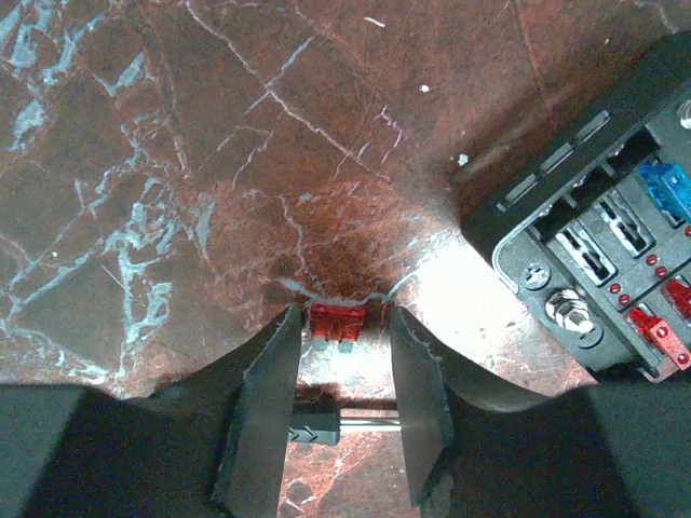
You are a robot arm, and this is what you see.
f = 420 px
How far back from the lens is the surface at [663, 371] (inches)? 5.4 in
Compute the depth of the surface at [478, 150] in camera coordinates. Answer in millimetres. 133 mm
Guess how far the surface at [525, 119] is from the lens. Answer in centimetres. 13.0 cm
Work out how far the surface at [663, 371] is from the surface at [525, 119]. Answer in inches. 3.7 in
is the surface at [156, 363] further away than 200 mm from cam no
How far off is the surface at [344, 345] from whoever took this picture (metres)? 0.155 m
